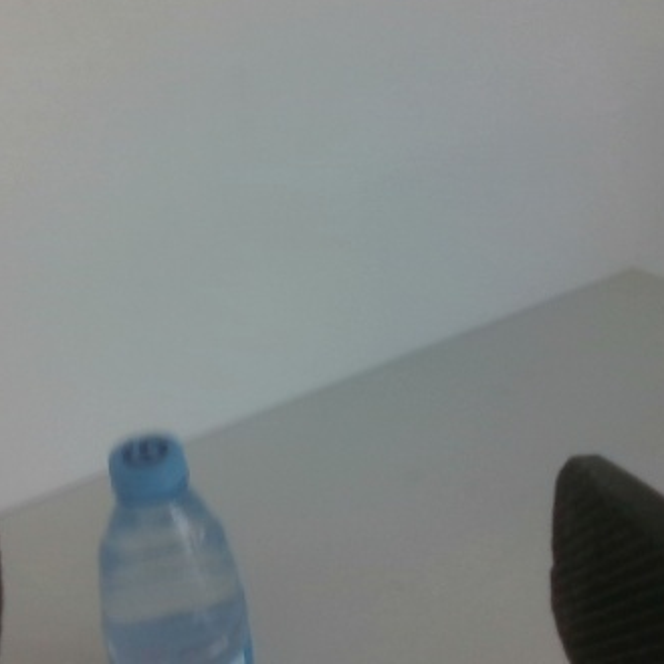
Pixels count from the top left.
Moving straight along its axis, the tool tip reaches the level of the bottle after 207 mm.
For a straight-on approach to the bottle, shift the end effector 37 mm to the left and 196 mm down.
